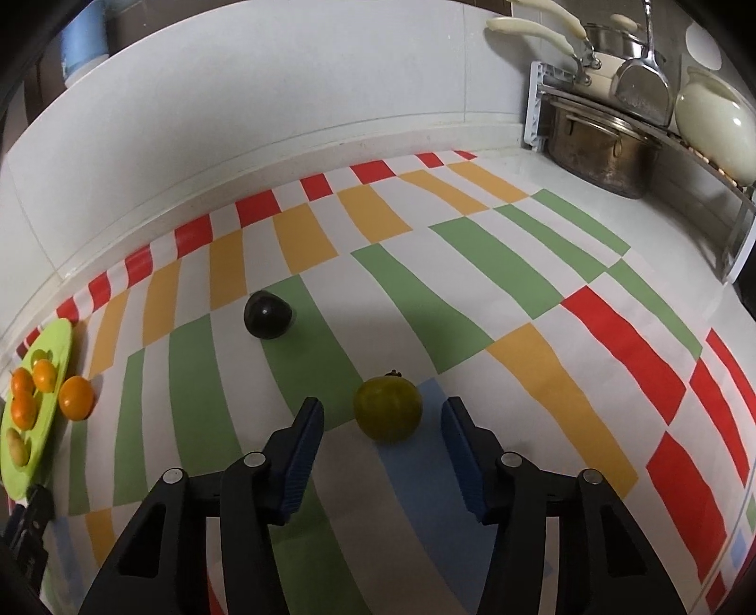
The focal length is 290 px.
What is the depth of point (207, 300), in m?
0.187
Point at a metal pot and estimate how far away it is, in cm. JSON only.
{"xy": [600, 147], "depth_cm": 25.6}
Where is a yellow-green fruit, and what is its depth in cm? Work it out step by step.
Location: (389, 414)
Edge pixels: (356, 421), (421, 396)
Apparent size = √((421 - 356)² + (421 - 396)²) = 70 px
Actual size ≈ 2.7 cm
Depth = focal length · actual size / apparent size = 290 · 2.7 / 70 = 11.2 cm
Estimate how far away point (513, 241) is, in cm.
20.5
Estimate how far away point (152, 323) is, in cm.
17.7
